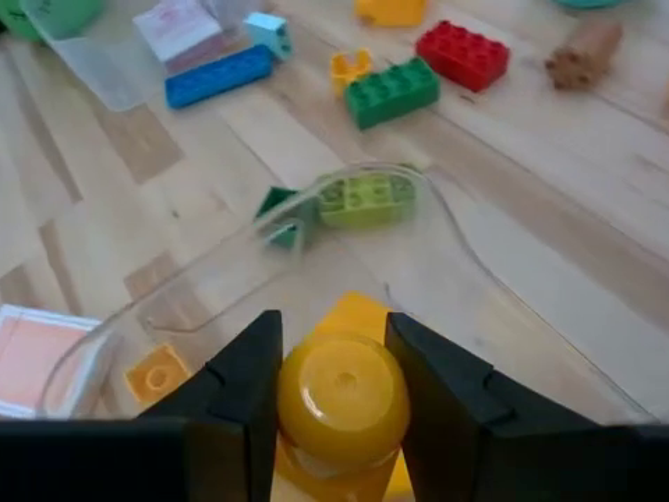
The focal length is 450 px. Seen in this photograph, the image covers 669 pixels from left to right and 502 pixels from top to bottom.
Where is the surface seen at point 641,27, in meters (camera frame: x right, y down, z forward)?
(0.226, -0.165, 0.356)

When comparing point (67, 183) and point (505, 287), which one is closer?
point (505, 287)

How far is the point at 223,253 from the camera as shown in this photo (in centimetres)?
30.8

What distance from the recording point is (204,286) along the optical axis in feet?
0.970

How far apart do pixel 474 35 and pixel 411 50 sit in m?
0.056

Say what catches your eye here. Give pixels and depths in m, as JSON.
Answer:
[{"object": "yellow brick", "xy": [337, 391], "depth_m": 0.083}]

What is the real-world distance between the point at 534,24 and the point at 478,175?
0.162 m

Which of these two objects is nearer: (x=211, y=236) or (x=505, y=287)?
(x=505, y=287)

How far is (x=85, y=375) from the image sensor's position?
0.836 ft

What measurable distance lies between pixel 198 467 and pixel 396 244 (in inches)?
10.12

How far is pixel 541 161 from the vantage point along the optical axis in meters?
0.307

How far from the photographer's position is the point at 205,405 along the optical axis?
0.201 feet

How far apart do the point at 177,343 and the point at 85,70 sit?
0.262m

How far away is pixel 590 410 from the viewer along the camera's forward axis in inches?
8.89

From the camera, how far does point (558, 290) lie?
0.851 ft

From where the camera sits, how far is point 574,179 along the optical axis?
11.61 inches

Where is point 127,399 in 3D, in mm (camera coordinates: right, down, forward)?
(-125, 90, 262)

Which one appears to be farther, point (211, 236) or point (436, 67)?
point (436, 67)
